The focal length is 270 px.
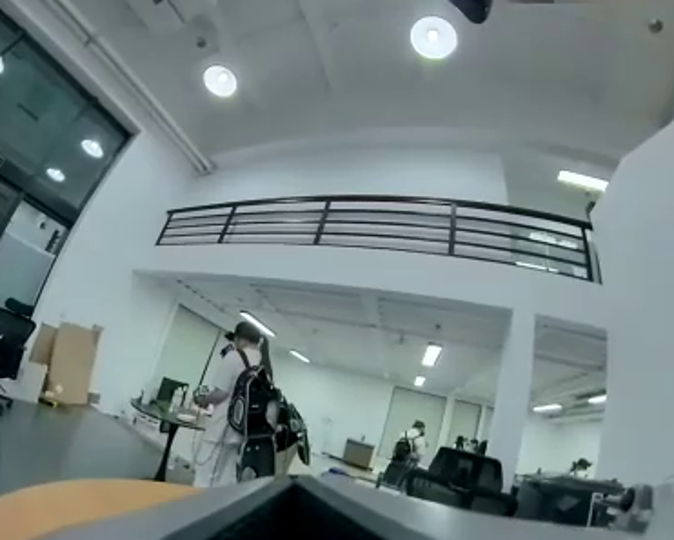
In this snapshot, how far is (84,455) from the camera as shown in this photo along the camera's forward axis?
54.63 inches

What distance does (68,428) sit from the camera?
1.697 m

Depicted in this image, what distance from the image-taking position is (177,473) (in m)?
1.911

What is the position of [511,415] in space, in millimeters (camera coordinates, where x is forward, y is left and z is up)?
(1870, -1470, -1090)

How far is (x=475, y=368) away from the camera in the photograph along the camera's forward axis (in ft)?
14.112

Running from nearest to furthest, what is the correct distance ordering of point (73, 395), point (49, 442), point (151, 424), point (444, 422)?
point (49, 442) → point (73, 395) → point (151, 424) → point (444, 422)

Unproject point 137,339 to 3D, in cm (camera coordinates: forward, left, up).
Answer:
(371.7, 330.4, -100.5)

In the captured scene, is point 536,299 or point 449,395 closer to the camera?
point 536,299

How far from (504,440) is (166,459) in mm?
2754

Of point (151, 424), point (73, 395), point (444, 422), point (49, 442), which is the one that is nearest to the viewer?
point (49, 442)

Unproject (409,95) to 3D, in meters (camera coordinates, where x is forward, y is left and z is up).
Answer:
(3.510, -0.977, 2.317)

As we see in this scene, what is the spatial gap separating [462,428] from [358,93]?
237.01 inches

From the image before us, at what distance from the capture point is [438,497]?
0.892 metres

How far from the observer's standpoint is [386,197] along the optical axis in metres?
3.441

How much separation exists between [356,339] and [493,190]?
119.09 inches

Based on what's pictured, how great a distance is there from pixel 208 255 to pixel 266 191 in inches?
52.37

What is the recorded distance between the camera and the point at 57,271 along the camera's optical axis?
2612 mm

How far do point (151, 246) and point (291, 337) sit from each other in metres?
3.130

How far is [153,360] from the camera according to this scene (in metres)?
3.955

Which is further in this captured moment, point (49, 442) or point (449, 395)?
point (449, 395)

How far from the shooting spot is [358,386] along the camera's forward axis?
5.462 metres

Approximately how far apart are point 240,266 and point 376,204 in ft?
5.991

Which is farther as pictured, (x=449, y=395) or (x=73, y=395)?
(x=449, y=395)
